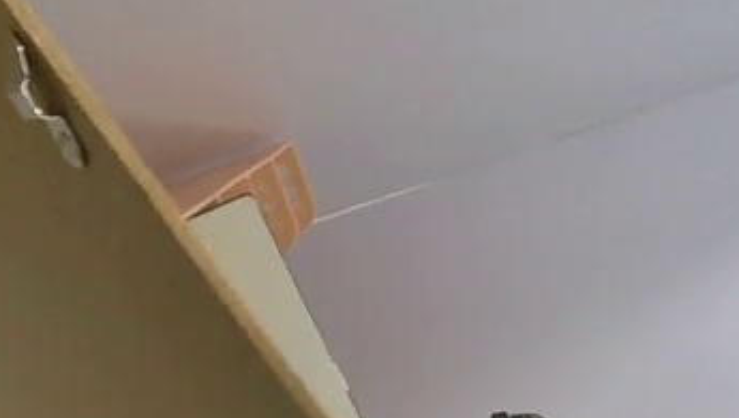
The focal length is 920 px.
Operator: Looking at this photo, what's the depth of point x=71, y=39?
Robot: about 69.9 centimeters
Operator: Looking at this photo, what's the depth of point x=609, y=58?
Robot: about 89.9 centimeters
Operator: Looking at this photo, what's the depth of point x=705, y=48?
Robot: about 92.1 centimeters
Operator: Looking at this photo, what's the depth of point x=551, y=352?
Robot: about 95.4 centimeters
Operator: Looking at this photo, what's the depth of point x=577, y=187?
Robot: about 100.9 centimeters
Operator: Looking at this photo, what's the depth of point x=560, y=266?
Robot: about 98.4 centimeters
